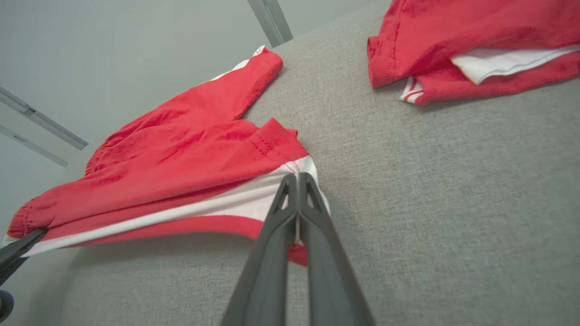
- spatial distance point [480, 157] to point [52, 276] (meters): 0.468
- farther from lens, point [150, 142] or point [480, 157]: point [150, 142]
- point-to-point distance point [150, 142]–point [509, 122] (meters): 0.351
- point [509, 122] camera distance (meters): 0.141
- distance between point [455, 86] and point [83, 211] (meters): 0.352
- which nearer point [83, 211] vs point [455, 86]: point [455, 86]
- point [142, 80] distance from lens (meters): 0.780
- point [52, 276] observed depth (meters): 0.270
